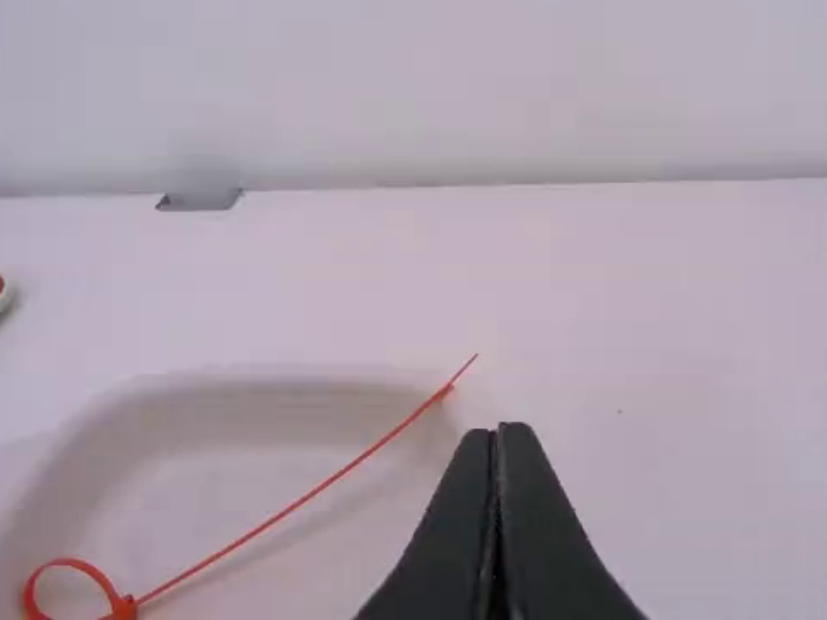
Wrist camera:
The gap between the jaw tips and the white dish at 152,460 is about 29.8 cm.
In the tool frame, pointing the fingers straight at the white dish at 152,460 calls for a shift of 17.0 cm left and 17.6 cm down.
